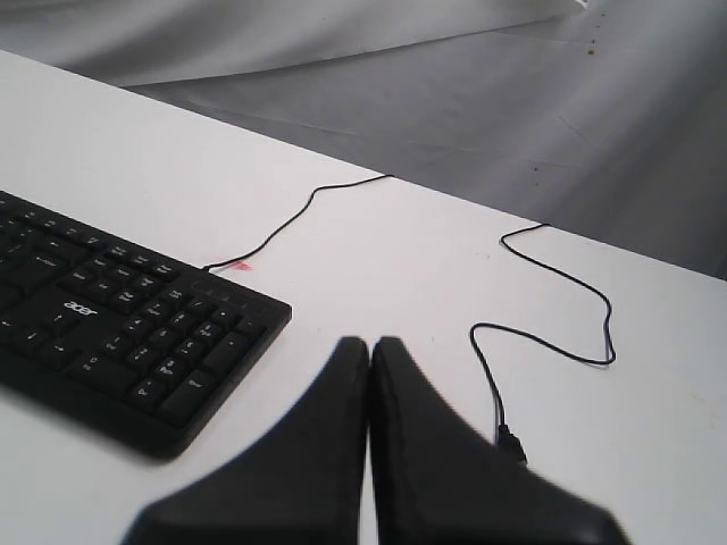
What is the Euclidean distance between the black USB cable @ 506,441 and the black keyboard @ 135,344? About 23.5 cm
